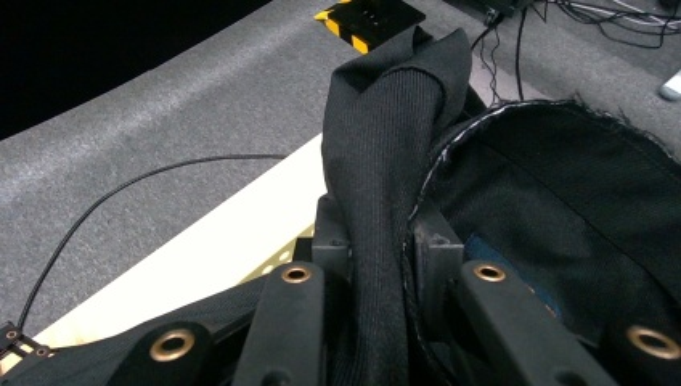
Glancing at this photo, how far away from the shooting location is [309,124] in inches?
47.95

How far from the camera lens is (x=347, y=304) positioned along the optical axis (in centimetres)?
7.6

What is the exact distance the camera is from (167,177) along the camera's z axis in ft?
3.684

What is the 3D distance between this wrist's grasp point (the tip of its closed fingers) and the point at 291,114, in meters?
1.177

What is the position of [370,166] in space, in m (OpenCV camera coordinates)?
(0.007, -0.006, 0.082)

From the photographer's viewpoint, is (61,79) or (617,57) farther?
(617,57)

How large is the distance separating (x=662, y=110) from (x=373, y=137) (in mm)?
1621

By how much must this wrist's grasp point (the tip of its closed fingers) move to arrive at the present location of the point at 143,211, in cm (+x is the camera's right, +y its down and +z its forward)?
(-61.1, 4.5, 95.7)

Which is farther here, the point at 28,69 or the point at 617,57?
the point at 617,57

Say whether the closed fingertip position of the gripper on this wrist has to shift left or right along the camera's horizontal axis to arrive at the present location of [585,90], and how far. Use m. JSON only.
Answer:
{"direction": "right", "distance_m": 0.895}

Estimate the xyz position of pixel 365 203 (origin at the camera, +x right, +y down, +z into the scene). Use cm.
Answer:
(0.6, 0.2, 7.9)

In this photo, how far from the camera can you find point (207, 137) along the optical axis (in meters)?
1.197

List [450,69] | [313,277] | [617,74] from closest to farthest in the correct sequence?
[313,277]
[450,69]
[617,74]

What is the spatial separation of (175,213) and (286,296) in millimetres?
1116

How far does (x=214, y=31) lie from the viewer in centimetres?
131.8

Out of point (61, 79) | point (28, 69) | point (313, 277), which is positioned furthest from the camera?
point (61, 79)

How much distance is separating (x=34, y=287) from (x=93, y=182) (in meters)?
0.339

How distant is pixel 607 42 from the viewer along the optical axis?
137.9cm

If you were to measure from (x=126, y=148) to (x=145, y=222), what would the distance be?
1.005 ft

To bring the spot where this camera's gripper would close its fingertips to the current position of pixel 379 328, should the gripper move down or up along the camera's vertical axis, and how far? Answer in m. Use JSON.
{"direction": "down", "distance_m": 0.019}

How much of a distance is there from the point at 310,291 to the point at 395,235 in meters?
0.024

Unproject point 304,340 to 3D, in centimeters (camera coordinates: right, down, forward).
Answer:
(-0.5, 2.3, 5.5)

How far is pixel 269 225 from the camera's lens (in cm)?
33.4

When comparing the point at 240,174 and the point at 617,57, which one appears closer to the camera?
the point at 240,174

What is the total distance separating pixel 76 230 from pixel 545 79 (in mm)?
1677

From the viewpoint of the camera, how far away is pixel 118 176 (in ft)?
3.706

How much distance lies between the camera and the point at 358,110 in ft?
0.285
